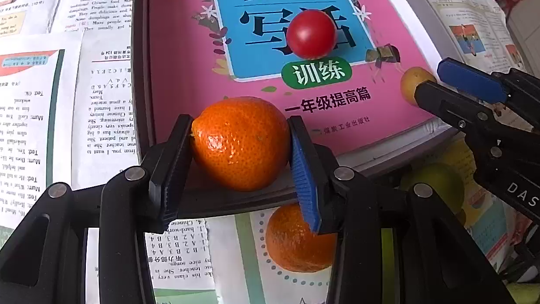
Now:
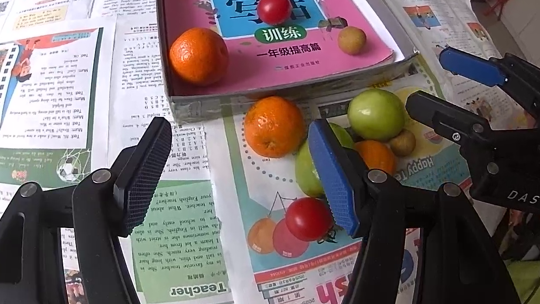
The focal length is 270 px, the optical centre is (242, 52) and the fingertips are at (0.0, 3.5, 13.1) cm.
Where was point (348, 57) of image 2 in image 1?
[405, 107]
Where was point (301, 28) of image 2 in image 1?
[345, 63]
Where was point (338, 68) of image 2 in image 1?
[392, 127]
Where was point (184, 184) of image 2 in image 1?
[180, 294]
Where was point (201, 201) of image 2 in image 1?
out of view
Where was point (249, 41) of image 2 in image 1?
[273, 84]
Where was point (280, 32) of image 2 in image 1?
[317, 70]
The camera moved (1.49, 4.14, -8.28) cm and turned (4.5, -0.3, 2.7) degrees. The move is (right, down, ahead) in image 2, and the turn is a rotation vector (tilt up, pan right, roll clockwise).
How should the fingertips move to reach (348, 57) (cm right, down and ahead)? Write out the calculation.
In image 1: (405, 107)
Lens distortion: too large to triangulate
Depth ≈ 23.9 cm
Right of the camera ≈ 9.9 cm
Down from the camera ≈ 0.4 cm
Offset = (right, down, depth) - fingertips = (9.9, 0.4, 23.9) - (0.0, 3.5, 13.1) = (9.9, -3.1, 10.8) cm
If I closed now, would that point be between the fingertips? no
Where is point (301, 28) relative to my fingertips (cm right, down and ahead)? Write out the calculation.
In image 1: (345, 63)
Lens distortion: small
Without the rotation = (345, 63) rotated by (-4.5, 0.3, -2.7) degrees = (348, 79)
Disparity in y = 79 - 28 = 51 px
Pixels from centre = 79 - 52 = 27 px
Depth = (focal length × move down - pixels from centre × move ahead) / disparity = (270 × 4.14 - 27 × (-8.28)) / 51 = (1117.8 - (-223.56)) / 51 = 1341.36 / 51 = 26.3 cm
Right of the camera ≈ 5.9 cm
Down from the camera ≈ -2.4 cm
Offset = (right, down, depth) - fingertips = (5.9, -2.4, 26.3) - (0.0, 3.5, 13.1) = (5.9, -5.9, 13.2) cm
If I closed now, would that point be between the fingertips? no
